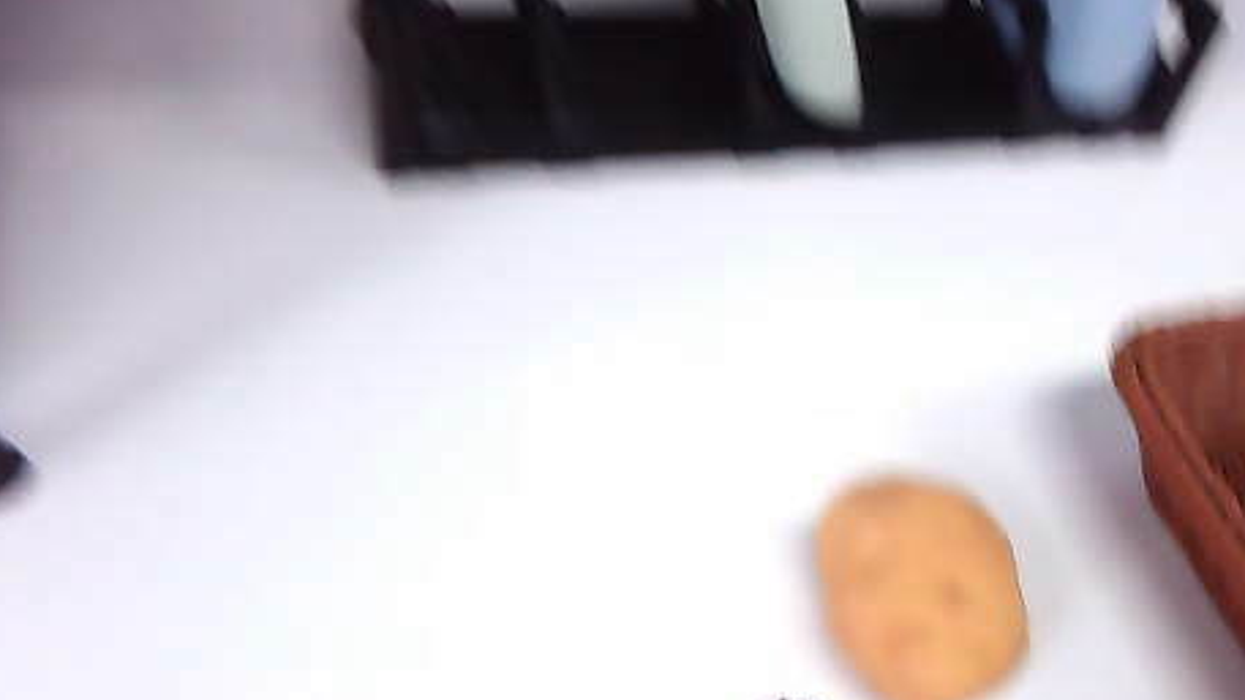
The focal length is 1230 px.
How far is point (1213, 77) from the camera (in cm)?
72.7
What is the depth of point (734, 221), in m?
0.57
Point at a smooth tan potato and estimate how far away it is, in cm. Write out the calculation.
Location: (916, 565)
Edges: (826, 612), (1015, 570)
Size in pixels = sqrt((1015 - 826)**2 + (612 - 570)**2) = 194 px
Actual size ~ 6.3 cm
Distance = focal length * actual size / size in pixels = 1230 * 6.3 / 194 = 39.9 cm
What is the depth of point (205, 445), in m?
0.45
